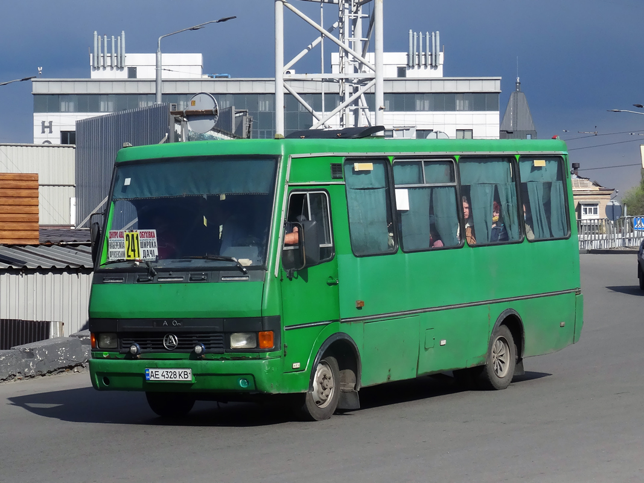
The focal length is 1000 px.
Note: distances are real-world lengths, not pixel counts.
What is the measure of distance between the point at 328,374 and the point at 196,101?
7296mm

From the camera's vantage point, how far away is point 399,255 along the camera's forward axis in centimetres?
1007

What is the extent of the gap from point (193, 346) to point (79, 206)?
43.2 metres

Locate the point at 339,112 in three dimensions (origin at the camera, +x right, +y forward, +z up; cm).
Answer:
(42, 2394, 309)

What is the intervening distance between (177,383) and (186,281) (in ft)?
2.87

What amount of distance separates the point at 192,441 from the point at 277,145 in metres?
2.69

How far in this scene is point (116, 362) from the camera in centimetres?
882

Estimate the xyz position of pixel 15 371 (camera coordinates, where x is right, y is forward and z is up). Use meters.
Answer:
(-4.00, 13.07, -1.70)

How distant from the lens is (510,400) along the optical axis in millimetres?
10426

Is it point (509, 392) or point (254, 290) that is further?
point (509, 392)

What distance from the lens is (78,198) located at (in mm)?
50540

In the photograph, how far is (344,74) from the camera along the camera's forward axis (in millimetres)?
22326

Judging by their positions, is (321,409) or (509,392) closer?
(321,409)

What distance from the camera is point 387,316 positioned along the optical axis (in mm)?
9840

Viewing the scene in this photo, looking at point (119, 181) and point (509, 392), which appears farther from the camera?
point (509, 392)

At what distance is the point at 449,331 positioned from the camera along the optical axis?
10680 mm

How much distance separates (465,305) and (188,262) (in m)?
3.59

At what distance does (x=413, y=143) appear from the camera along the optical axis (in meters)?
10.5

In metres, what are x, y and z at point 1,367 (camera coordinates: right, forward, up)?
(-4.10, 12.82, -1.61)

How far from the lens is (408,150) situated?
1039 centimetres

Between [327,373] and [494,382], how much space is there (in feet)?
9.83
